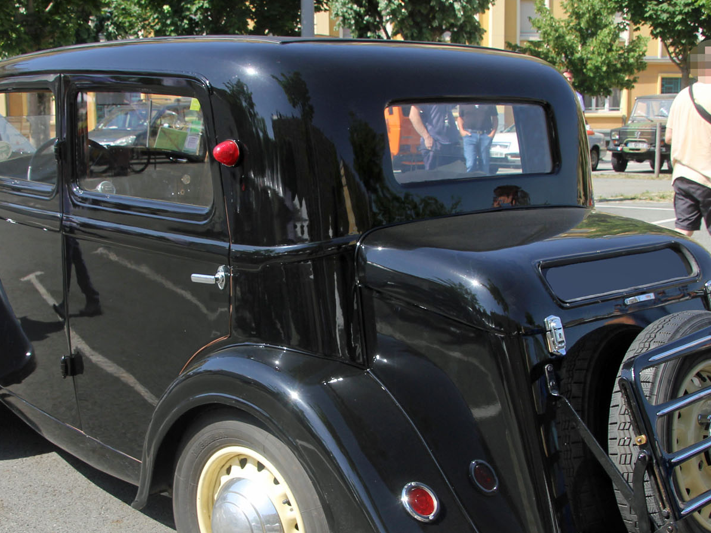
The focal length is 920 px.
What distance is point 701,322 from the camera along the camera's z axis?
8.43 feet

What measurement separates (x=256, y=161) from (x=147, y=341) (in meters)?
0.79

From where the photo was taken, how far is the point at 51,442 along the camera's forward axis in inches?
161

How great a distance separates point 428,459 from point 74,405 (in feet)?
5.43

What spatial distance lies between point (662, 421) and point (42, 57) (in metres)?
2.67

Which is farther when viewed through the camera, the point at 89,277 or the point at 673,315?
the point at 89,277

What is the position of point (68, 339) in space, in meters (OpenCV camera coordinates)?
(-1.09, 0.28, 3.46)

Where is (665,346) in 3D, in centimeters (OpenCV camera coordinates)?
(77, 20, 235)

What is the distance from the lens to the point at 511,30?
4327 cm

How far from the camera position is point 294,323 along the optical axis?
2.69m

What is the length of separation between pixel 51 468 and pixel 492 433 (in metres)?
2.44

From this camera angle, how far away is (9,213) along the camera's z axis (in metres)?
3.72

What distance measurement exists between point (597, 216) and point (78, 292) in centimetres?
186

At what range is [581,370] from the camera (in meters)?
2.49

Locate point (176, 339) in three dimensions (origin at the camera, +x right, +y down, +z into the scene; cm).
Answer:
(-59, 24, 302)

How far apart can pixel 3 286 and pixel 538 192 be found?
2205 mm

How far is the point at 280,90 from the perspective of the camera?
109 inches

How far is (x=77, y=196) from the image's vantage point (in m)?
3.34

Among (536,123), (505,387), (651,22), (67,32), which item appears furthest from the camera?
(651,22)

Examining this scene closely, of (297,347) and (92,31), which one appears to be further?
(92,31)

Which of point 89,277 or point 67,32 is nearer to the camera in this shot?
point 89,277

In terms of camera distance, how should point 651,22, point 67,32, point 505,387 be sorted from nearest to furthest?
point 505,387, point 67,32, point 651,22

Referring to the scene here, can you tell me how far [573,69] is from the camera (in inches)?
1310
